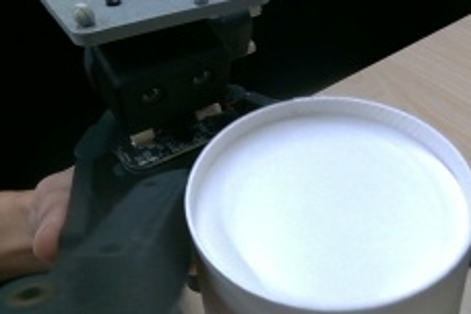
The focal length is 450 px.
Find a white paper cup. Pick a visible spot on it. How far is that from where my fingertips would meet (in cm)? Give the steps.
Where the fingertips would meet: pixel (325, 197), depth ≈ 11.2 cm
White paper cup: pixel (331, 199), depth ≈ 8.3 cm
Ahead = object depth − fingertip depth = 8.3 − 11.2 = -2.9 cm
Right of the fingertips ≈ -0.1 cm
Down from the fingertips ≈ -0.1 cm
Straight-line distance = √(ahead² + right² + down²) = √((-2.9)² + (-0.1)² + (-0.1)²) = 2.9 cm
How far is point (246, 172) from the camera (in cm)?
8.8
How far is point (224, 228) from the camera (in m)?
0.080
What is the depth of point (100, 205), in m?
0.148
